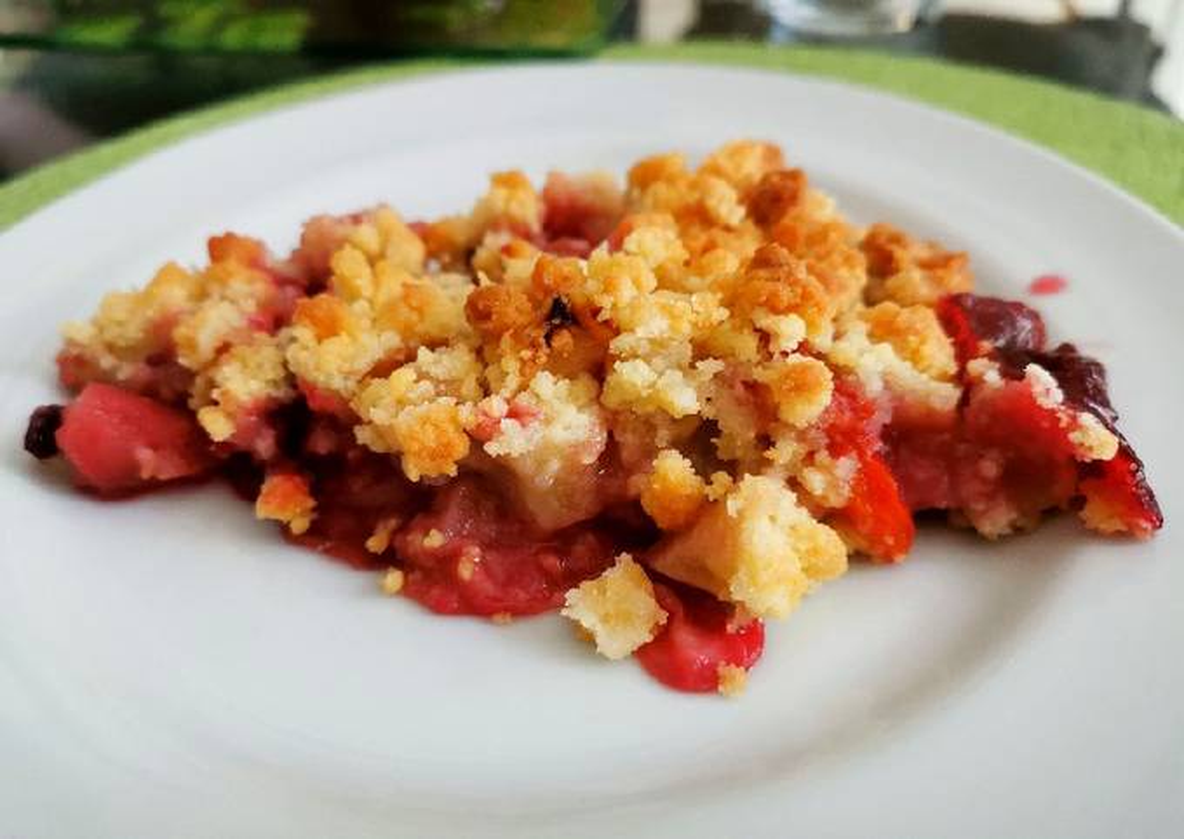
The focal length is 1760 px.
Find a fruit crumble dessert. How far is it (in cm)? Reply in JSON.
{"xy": [599, 402], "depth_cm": 24.4}
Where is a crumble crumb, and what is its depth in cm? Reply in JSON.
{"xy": [617, 608], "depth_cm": 23.6}
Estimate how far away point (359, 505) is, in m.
0.258
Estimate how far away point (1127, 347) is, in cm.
26.4
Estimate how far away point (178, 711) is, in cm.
22.8
